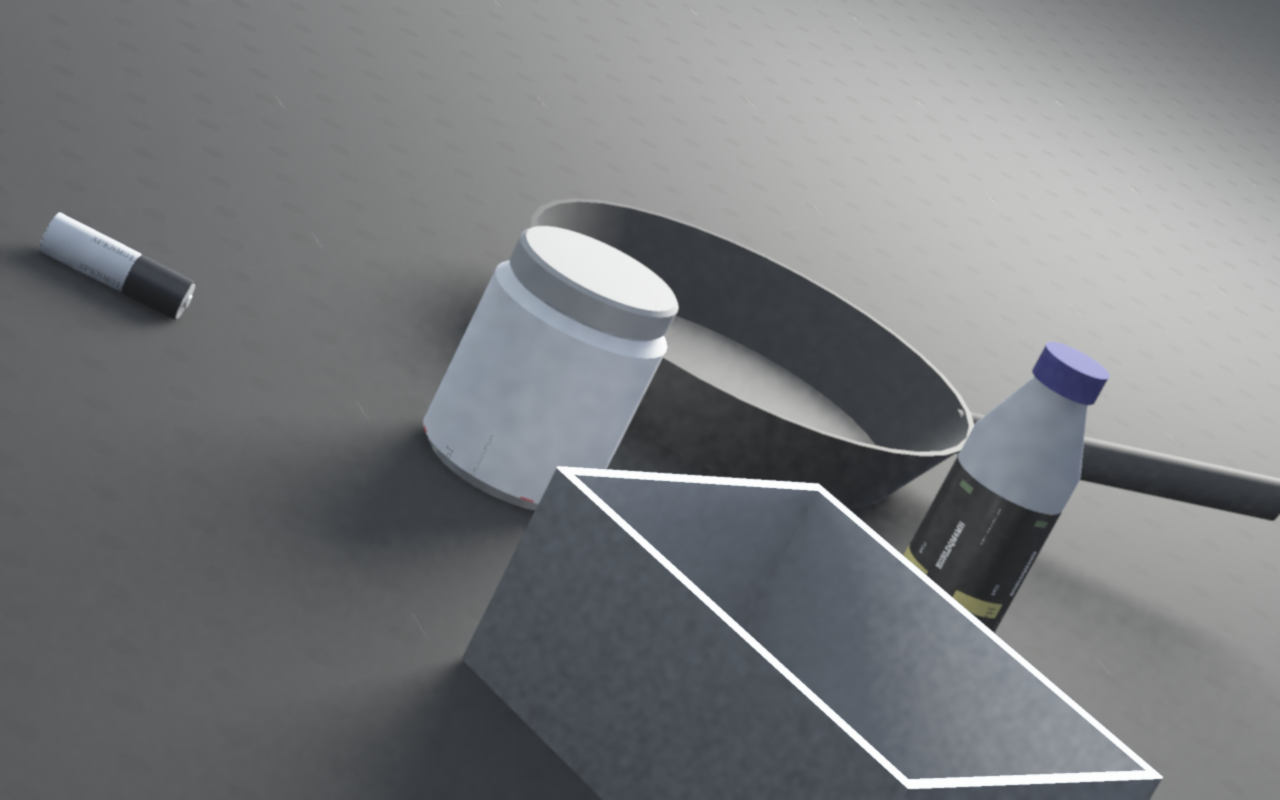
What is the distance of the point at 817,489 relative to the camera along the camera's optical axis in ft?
4.333

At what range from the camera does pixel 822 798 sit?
112.2 cm

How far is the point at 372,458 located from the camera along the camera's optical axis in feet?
4.514

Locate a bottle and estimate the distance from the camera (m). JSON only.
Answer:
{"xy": [1009, 486], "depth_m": 1.399}

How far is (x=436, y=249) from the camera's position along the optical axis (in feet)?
5.421

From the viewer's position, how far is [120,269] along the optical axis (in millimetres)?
1404

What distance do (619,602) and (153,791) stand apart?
0.207 meters

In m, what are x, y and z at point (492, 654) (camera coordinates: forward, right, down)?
(1.231, -0.054, 0.094)

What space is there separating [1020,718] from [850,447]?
0.985ft

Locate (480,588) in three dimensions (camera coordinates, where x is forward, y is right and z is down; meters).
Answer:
(1.307, -0.063, 0.074)

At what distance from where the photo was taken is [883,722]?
1292mm

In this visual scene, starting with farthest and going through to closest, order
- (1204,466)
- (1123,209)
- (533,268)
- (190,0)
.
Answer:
(1123,209) > (190,0) > (1204,466) > (533,268)

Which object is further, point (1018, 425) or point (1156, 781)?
point (1018, 425)

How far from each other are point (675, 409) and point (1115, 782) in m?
0.396

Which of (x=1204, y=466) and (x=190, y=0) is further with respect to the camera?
(x=190, y=0)

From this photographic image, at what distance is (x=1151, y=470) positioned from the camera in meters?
1.658

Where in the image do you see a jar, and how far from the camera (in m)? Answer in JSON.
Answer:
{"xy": [550, 365], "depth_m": 1.372}

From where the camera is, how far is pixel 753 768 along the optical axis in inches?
45.02
